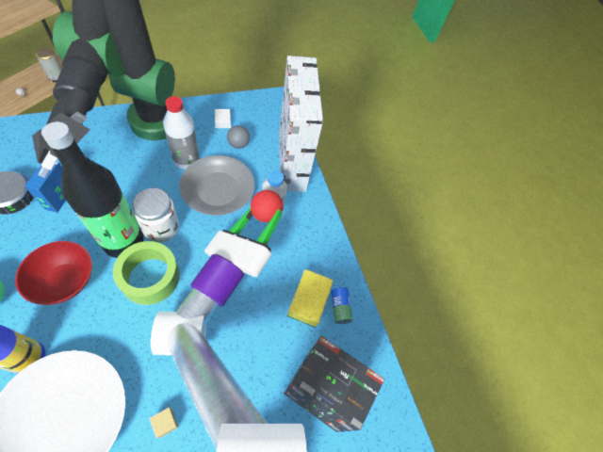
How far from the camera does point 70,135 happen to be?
18.73 inches

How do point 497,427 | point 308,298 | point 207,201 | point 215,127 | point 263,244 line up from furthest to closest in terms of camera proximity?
point 497,427 > point 215,127 > point 207,201 > point 308,298 > point 263,244

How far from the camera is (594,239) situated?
6.244 feet

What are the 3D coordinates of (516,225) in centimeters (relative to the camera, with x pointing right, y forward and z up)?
(108.7, 188.4, 0.2)

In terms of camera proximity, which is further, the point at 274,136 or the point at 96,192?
the point at 274,136

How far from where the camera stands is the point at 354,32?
2.521 m

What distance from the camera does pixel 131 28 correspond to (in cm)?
64.2

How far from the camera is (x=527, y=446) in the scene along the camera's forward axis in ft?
4.524

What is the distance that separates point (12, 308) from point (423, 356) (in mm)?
1359

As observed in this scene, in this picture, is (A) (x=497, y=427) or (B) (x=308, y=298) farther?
(A) (x=497, y=427)

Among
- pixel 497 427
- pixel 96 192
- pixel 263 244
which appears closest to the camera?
pixel 96 192

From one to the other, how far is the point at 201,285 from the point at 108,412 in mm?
235

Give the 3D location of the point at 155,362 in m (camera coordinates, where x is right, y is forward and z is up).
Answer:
(-0.245, 0.628, -0.229)

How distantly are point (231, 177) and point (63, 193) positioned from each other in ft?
1.138

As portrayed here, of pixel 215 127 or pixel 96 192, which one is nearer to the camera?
pixel 96 192

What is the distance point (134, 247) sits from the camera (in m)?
0.672

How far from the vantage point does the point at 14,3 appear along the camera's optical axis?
137.5 cm

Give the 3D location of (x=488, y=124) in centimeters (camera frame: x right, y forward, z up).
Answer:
(111.9, 223.3, 60.6)

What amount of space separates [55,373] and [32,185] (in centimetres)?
33.1

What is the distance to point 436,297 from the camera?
1632 mm

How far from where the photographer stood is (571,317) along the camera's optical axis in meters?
1.666

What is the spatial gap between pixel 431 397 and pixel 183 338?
121.1cm

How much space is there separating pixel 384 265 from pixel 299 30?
1.699 m
